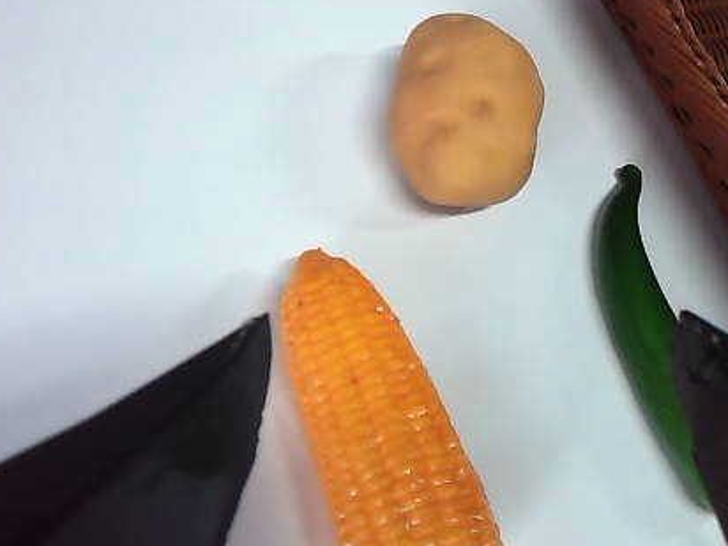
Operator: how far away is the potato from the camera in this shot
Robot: ~30.7cm
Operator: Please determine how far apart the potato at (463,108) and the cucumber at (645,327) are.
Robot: ~11.8cm
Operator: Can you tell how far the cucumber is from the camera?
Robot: ~33.0cm
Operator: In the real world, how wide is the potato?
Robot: ~6.1cm
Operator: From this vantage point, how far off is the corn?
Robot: ~24.1cm
